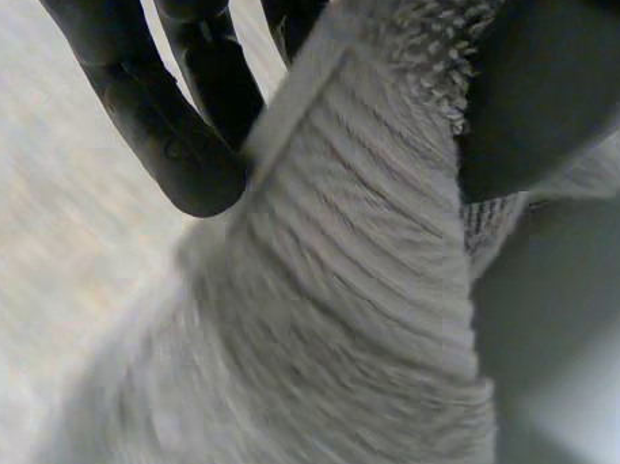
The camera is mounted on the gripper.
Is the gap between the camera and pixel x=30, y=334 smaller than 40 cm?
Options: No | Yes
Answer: No
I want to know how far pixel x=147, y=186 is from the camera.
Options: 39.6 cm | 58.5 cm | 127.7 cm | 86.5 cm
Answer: 58.5 cm
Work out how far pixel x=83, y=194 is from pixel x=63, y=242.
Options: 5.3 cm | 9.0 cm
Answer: 5.3 cm
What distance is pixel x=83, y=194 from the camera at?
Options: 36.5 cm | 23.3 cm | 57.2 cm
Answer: 57.2 cm
